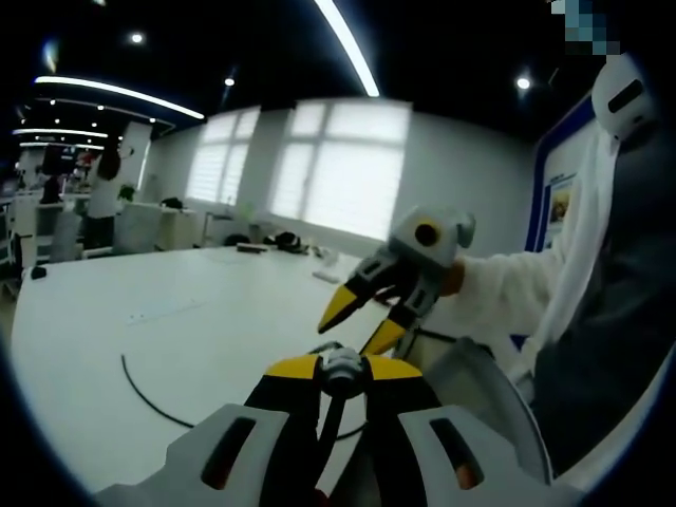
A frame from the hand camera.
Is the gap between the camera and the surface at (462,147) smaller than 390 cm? yep
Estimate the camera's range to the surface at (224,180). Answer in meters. 3.099 m
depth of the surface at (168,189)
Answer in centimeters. 360.2 cm
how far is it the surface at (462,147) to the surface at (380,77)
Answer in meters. 1.273 m
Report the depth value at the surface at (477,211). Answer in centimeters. 206.1 cm
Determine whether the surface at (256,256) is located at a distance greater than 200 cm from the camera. nope
